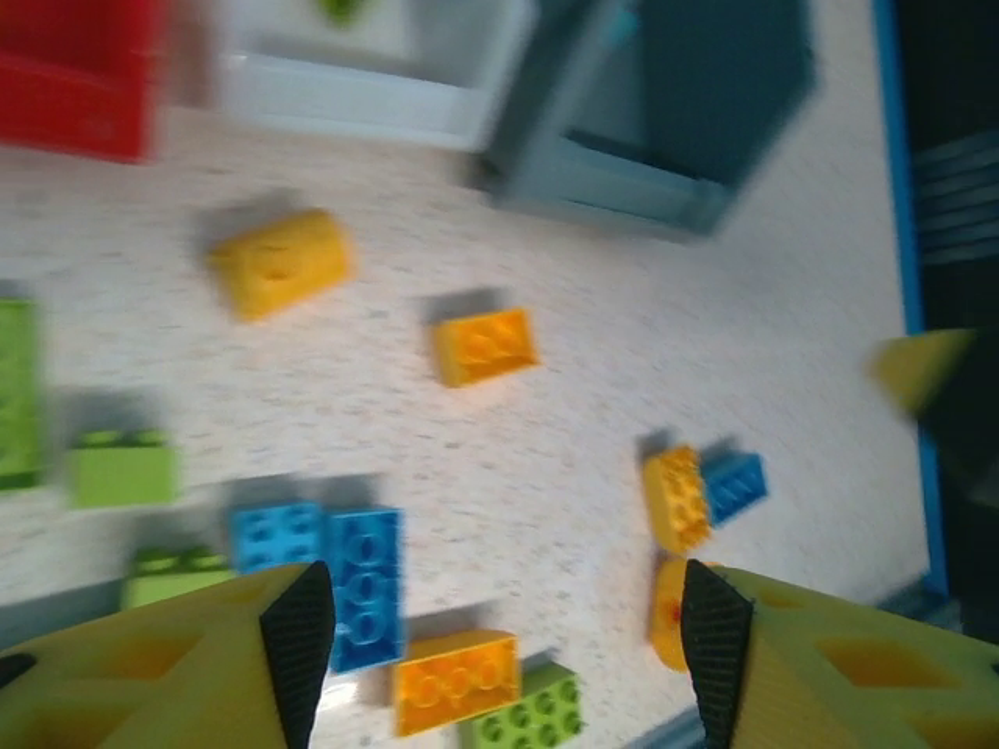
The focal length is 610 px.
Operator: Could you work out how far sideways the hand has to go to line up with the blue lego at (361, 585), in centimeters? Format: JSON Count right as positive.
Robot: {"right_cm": -6.1}
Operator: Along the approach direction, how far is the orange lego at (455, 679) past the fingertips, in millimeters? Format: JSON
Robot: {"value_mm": 114}
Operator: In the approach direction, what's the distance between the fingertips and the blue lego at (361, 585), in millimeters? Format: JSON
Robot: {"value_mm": 117}
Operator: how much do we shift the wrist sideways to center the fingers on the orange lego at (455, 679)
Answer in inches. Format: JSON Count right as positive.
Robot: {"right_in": -0.9}
